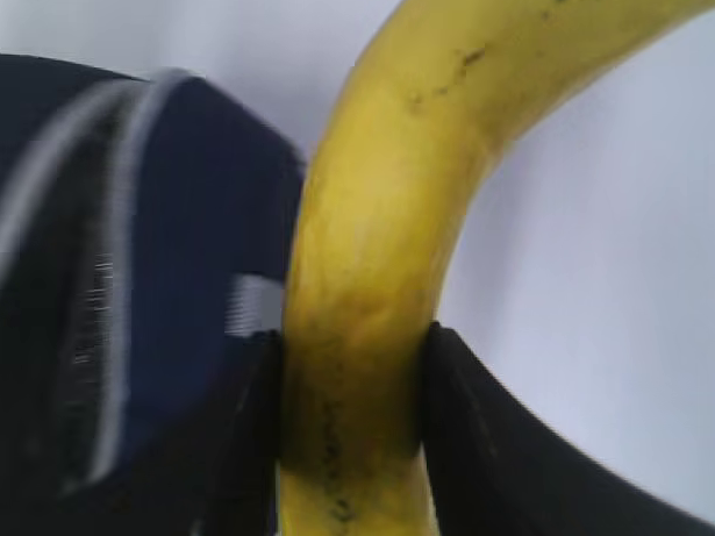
From where the picture was taken, the banana located at (371, 201) is about 10 cm away.
The point at (523, 184) sits 32 cm from the camera.
The nearer to the camera, of the point at (310, 69) and the point at (208, 493), is the point at (208, 493).
The direct distance between the banana located at (371, 201) and the point at (323, 14) works out to 29 cm.
Taking depth into account, the point at (310, 69) and the point at (208, 493) are 32 cm apart.
Measured in 3D, the distance from the point at (216, 48) to the point at (412, 307) is 31 cm.
The camera sees the point at (566, 452) at a depth of 8 cm.
